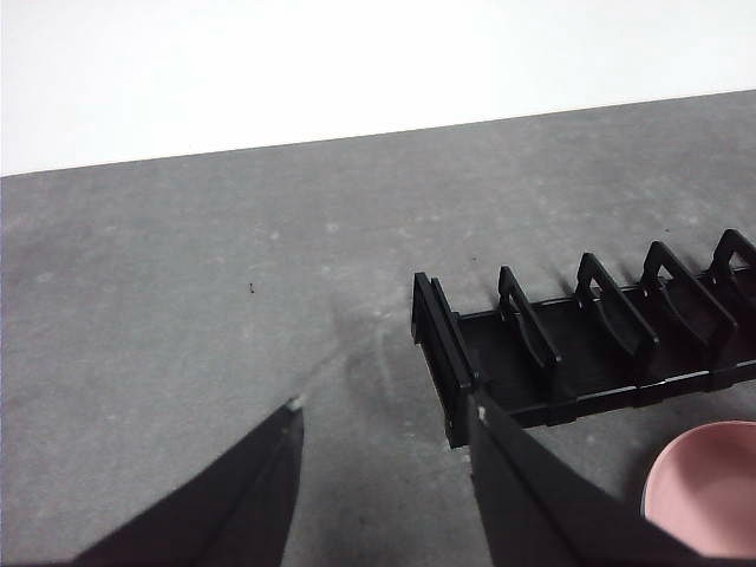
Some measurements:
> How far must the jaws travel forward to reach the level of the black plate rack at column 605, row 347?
315 millimeters
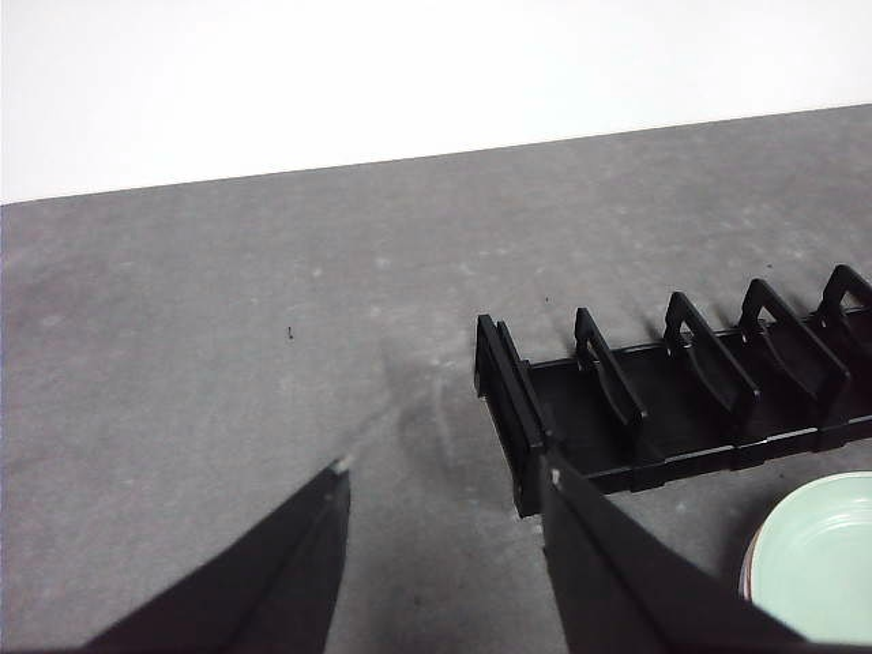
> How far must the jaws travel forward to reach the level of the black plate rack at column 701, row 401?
315 millimeters
